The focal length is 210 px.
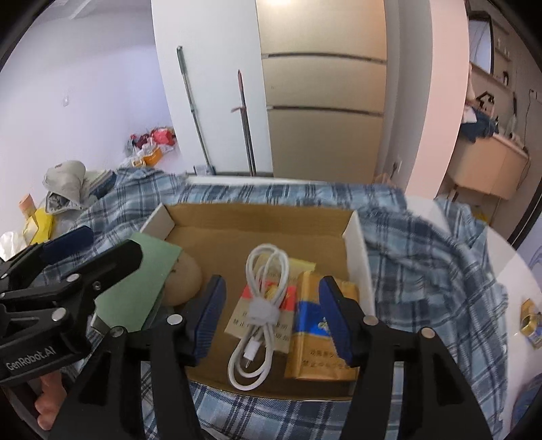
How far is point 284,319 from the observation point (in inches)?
6.07

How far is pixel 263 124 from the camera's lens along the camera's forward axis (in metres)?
1.363

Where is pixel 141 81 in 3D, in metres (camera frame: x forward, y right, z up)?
(1.999, -1.837, 2.067)

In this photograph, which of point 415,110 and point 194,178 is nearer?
point 194,178

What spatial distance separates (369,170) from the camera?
0.908 meters

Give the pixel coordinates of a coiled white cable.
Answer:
[260, 311]

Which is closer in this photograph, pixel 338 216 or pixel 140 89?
pixel 338 216

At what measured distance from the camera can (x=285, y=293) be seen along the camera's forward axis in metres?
0.168

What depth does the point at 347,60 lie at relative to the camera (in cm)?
58.3

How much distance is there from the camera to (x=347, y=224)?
224 millimetres

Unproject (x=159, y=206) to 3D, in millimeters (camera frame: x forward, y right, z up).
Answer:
(241, -142, 25)

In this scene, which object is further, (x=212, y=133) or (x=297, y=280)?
(x=212, y=133)

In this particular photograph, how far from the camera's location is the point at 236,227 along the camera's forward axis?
0.824 feet

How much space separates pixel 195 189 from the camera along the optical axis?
0.323m

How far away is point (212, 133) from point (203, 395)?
65.31 inches

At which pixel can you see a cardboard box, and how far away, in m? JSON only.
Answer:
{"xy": [257, 220], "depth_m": 0.239}

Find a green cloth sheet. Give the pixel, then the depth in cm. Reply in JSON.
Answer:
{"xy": [145, 284], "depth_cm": 14.4}

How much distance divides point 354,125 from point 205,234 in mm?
823

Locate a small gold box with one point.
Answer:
(532, 321)

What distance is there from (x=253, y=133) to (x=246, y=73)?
0.457 metres

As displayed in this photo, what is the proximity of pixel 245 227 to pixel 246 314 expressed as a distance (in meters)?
0.115
